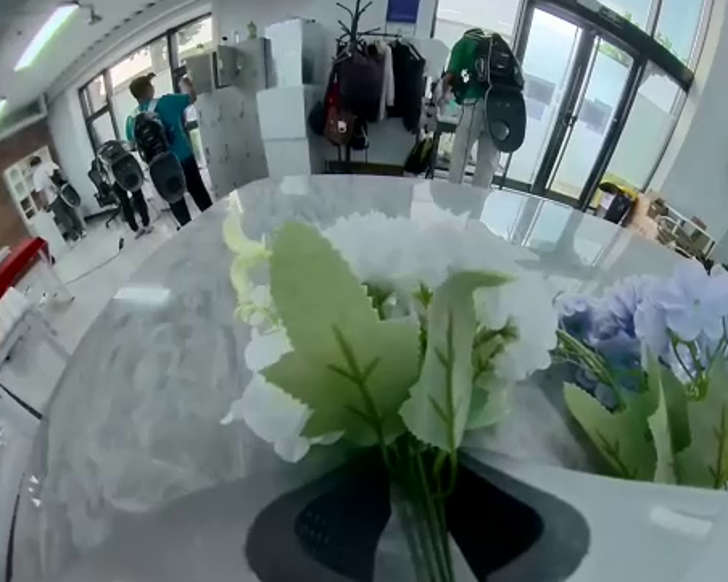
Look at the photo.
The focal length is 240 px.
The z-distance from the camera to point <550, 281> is 20 centimetres.
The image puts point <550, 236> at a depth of 28 centimetres.
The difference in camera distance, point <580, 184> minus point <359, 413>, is 243 centimetres.
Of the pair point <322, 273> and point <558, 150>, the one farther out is point <558, 150>.
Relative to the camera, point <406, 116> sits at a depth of 220 centimetres.
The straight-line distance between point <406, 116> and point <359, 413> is 279 centimetres.
